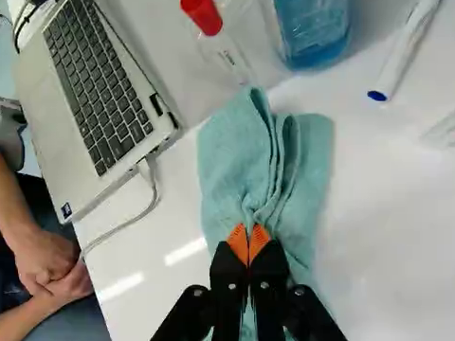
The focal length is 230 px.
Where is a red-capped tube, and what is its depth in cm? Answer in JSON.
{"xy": [201, 9], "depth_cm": 13.2}
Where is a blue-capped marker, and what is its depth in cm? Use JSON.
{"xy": [411, 39], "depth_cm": 17.9}
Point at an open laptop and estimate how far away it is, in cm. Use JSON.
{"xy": [96, 82], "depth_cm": 30.1}
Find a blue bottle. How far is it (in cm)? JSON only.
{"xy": [313, 16], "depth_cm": 15.7}
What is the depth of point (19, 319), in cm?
48.9
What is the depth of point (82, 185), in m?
0.301
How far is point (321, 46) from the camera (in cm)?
18.8
